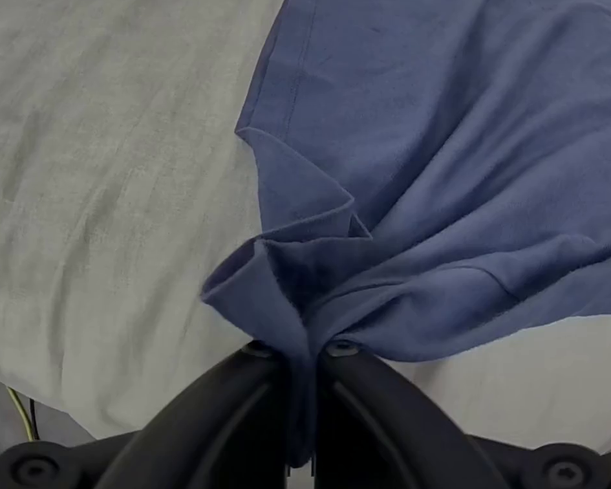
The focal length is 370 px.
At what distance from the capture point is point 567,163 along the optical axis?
0.170 m

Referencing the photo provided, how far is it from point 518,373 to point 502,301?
0.040 meters

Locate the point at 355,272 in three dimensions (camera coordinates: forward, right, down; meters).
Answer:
(0.153, 0.021, 0.012)

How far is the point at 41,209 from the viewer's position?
161mm

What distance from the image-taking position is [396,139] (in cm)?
17.6

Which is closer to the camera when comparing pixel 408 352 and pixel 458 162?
pixel 408 352

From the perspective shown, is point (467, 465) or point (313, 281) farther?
point (313, 281)

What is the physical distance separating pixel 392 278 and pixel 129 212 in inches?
4.89

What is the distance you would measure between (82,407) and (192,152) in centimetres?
13.5

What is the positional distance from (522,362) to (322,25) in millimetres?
235

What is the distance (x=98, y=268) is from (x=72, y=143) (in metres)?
0.079

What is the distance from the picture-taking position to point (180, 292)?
15.4 cm

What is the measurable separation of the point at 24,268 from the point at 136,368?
7.7cm

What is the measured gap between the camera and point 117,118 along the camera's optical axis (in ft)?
0.603

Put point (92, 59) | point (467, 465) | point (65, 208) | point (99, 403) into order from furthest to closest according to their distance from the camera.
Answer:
point (92, 59) > point (65, 208) > point (99, 403) > point (467, 465)

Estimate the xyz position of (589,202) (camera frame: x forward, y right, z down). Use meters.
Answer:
(0.166, 0.158, -0.015)

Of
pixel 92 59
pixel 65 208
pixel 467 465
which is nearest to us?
pixel 467 465

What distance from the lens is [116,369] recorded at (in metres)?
0.142

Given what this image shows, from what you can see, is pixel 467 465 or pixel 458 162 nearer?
pixel 467 465

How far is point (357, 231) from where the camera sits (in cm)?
16.1

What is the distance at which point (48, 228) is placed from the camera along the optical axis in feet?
0.516

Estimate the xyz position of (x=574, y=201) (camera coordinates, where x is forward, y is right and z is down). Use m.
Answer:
(0.166, 0.146, -0.015)

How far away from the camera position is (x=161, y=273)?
15.6 cm
